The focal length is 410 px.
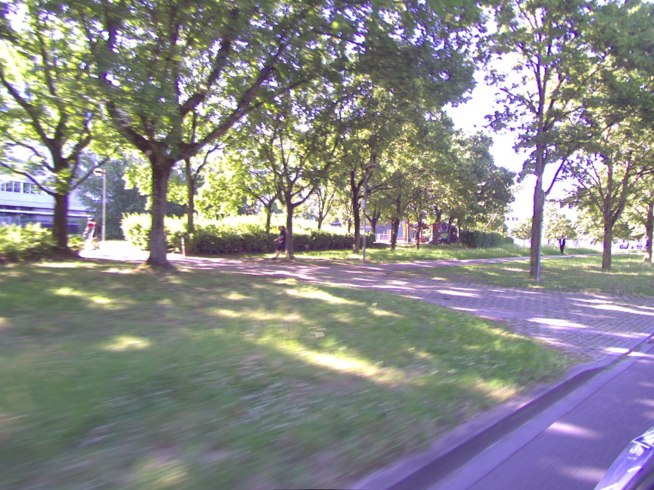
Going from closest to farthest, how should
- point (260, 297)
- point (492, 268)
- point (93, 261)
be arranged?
point (260, 297) → point (93, 261) → point (492, 268)

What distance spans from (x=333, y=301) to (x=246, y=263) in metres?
9.81

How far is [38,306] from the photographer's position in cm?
626

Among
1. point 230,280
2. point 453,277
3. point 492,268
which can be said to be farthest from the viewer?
point 492,268

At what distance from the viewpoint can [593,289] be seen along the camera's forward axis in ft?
38.6

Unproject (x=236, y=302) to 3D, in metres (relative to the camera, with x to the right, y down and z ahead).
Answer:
(-1.65, 1.01, 7.33)

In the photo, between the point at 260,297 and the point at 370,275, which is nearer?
the point at 260,297

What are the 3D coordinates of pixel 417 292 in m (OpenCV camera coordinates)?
(2.34, 1.18, 10.51)

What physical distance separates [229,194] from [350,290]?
66.5 ft

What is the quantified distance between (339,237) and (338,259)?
17249 mm

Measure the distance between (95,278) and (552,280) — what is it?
536 inches

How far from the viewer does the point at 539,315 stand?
27.0ft

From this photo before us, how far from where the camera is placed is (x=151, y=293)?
7965 mm

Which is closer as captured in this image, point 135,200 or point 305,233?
point 305,233

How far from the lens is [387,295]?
865cm

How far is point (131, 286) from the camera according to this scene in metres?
8.88

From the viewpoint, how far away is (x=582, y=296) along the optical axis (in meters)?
10.6

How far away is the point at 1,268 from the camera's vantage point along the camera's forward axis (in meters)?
12.1

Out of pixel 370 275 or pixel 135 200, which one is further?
pixel 135 200

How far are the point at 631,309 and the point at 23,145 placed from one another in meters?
22.2

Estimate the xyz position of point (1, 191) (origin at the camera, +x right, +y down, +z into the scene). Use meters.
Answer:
(-49.74, -7.87, 61.01)

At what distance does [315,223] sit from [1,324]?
31.6 meters

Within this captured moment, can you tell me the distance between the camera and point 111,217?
4702 centimetres
